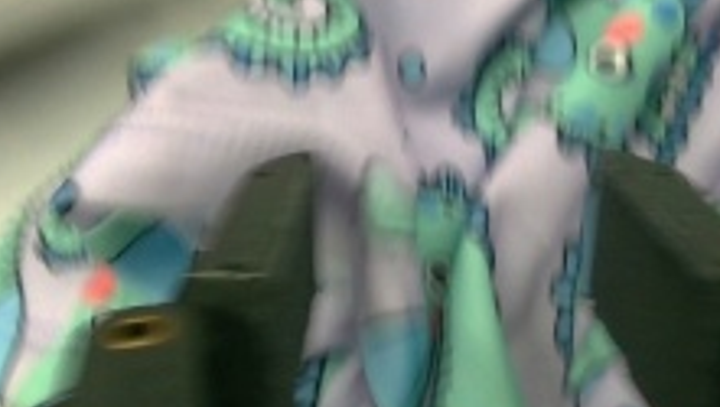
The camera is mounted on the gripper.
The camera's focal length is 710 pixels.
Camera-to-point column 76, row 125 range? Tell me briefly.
Looks like 19.3 cm.
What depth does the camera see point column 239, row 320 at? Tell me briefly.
Depth: 7.1 cm.
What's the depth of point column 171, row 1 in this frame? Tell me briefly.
Depth: 21.4 cm.
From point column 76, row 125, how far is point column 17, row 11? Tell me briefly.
It's about 5.8 cm.
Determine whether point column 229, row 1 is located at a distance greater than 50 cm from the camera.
no
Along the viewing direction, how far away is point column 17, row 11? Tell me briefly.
It's 22.2 cm away.
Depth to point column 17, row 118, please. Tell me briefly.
Close to 19.8 cm.
